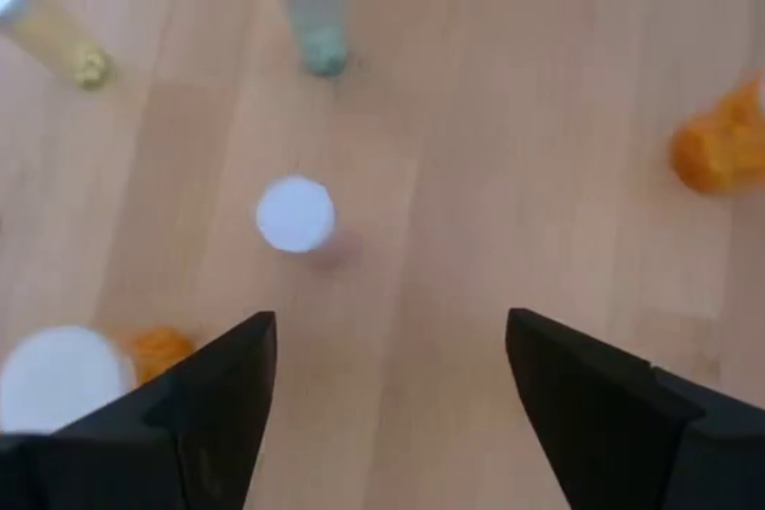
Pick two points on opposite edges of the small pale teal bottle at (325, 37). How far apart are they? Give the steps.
True size ≈ 2.2 cm
Opposite edges: (296, 39), (343, 37)
Apparent size = sqrt((343 - 296)^2 + (39 - 37)^2) = 47 px
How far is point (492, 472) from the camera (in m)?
0.196
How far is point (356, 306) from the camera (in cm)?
21.1
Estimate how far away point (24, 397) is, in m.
0.150
